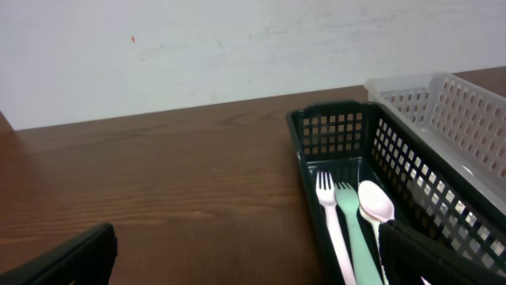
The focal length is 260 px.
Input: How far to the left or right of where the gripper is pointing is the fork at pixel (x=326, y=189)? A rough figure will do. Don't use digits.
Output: nine centimetres to the right
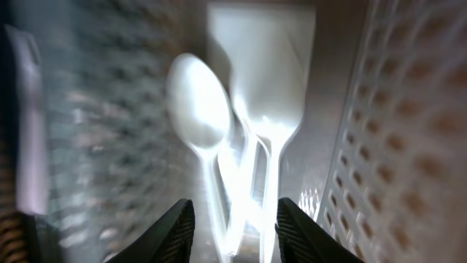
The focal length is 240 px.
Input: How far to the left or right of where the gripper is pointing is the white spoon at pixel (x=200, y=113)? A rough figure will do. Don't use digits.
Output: two centimetres to the left
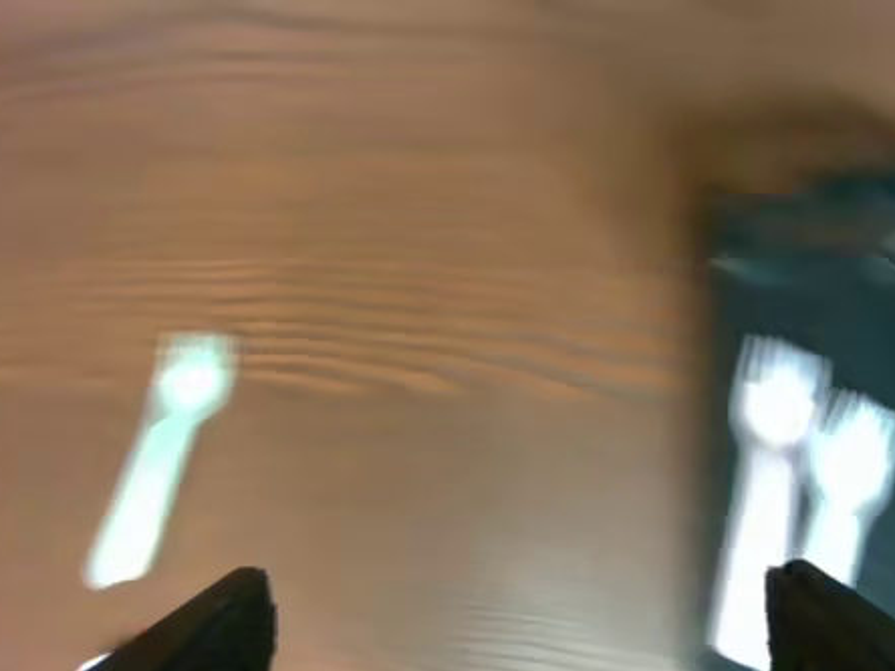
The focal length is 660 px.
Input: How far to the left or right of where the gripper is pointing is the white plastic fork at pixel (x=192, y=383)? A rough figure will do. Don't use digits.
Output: twenty-one centimetres to the left
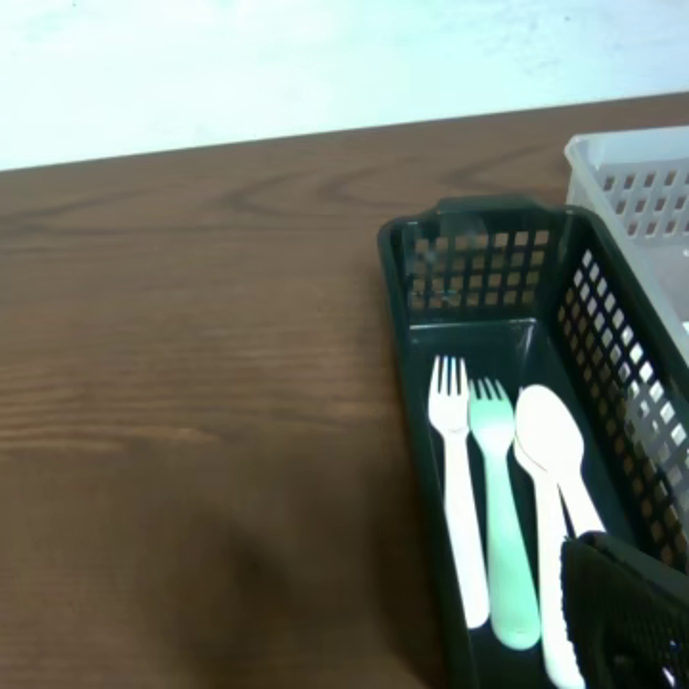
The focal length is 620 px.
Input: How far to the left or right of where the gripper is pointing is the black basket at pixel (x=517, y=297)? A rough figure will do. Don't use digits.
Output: seventeen centimetres to the right
